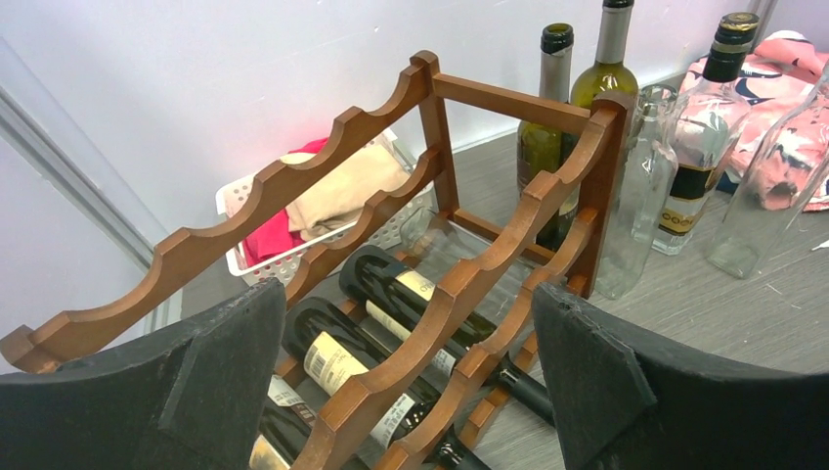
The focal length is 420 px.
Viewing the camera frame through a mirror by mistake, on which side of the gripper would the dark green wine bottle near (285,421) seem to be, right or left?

Right.

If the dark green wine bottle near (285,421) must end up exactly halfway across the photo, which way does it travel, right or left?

Right.

